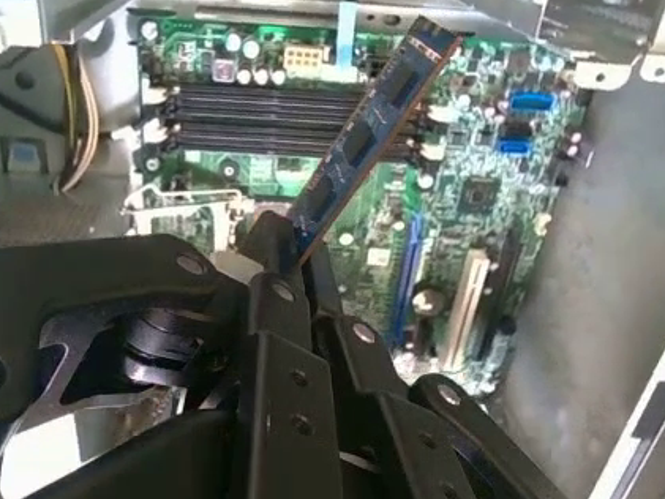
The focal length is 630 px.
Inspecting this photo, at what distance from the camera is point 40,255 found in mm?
87

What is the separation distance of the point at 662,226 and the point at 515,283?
0.402 feet

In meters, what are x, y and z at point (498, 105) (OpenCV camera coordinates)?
(0.087, -0.077, 0.346)

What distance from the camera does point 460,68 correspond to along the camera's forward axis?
34.1cm

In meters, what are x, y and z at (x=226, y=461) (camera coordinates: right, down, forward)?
(-0.013, 0.027, 0.077)

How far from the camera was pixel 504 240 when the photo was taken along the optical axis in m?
0.393

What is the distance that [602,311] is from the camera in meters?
0.338

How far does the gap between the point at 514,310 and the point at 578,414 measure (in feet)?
0.279

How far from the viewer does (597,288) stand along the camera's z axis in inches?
13.58

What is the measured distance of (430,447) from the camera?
0.294ft

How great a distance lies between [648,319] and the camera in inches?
11.84

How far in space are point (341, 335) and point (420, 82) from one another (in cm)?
5.4

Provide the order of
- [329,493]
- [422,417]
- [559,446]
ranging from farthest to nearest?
[559,446] > [422,417] > [329,493]

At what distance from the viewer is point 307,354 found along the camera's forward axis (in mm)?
98

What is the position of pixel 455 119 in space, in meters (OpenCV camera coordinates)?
(0.066, -0.071, 0.353)

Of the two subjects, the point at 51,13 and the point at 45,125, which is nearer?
the point at 51,13

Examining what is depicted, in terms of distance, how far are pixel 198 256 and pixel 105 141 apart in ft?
0.864

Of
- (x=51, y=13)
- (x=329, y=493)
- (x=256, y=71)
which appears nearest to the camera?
(x=329, y=493)

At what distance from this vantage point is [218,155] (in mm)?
350

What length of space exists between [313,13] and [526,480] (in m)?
0.280

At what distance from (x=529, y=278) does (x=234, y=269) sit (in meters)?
0.321

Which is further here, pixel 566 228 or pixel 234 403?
pixel 566 228

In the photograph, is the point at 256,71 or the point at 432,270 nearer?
the point at 256,71
